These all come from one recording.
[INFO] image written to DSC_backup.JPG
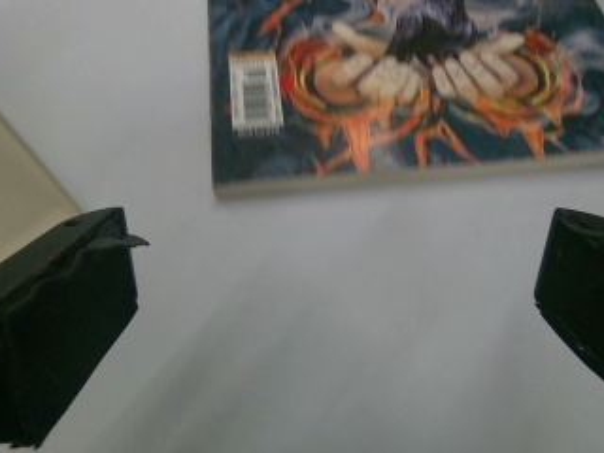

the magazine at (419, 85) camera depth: 0.17 m
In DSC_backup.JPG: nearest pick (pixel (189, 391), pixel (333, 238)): Pixel (189, 391)
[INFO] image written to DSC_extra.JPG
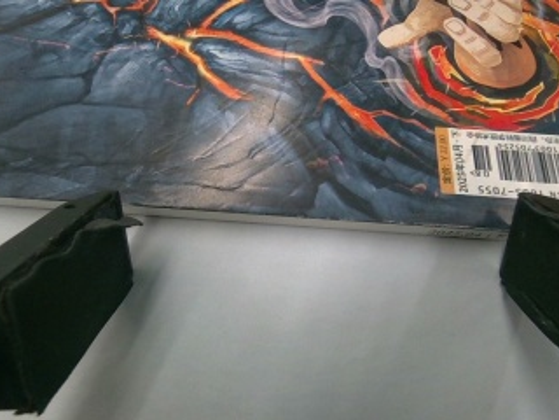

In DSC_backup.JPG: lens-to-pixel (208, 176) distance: 0.16 m
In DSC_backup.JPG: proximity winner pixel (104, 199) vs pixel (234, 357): Pixel (234, 357)
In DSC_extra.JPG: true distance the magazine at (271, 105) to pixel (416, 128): 0.04 m
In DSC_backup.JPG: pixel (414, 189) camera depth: 0.16 m
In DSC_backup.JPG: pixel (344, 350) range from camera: 0.13 m
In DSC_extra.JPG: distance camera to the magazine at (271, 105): 0.10 m
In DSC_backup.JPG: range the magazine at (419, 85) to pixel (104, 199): 0.13 m
